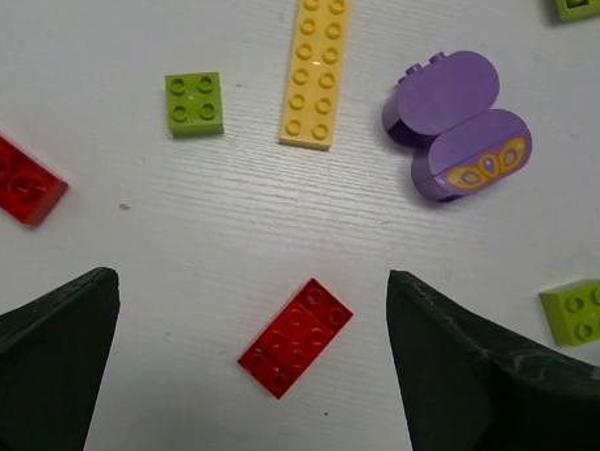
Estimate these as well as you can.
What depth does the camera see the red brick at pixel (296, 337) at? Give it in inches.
11.3

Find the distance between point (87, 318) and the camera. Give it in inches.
4.8

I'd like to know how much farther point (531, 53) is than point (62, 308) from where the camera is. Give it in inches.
9.1

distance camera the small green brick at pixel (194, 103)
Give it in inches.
11.6

